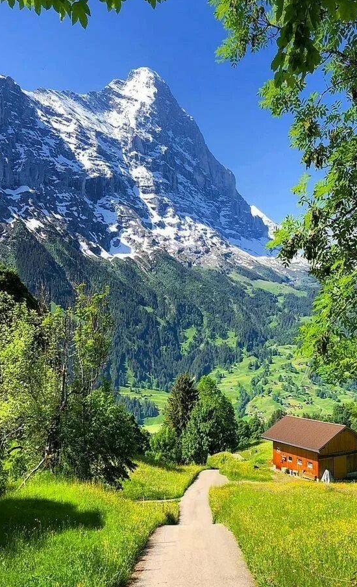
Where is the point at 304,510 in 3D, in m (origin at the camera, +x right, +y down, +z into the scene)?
(6.02, 10.42, 18.16)

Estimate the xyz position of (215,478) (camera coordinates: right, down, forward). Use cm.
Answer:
(443, 2200, 4558)

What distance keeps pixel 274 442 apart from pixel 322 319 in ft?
215

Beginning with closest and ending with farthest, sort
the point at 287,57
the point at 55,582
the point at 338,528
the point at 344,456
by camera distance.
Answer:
the point at 287,57 < the point at 55,582 < the point at 338,528 < the point at 344,456

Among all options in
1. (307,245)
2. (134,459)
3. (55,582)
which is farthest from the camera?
(134,459)

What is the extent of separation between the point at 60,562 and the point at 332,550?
7561mm

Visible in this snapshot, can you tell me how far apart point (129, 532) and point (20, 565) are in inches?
169

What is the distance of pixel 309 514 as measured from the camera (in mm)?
17250

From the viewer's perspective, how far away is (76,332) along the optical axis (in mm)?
22183

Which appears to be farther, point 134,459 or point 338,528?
point 134,459

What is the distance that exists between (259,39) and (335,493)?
30488 millimetres

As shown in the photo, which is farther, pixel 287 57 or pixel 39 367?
pixel 39 367

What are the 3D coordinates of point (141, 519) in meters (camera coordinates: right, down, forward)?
(-1.50, 9.11, 15.44)

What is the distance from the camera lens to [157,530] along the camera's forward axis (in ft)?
52.1

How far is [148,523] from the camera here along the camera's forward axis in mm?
15415

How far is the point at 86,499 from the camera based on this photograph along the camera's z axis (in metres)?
16.1

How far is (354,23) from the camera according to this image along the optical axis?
674 centimetres

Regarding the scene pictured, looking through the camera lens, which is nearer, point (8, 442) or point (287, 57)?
point (287, 57)

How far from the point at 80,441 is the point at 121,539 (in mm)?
9571

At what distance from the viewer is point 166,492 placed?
102 feet

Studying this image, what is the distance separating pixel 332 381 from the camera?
23.6 ft

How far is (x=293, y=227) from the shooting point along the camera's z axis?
23.5 ft

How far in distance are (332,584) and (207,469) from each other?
53.8 metres
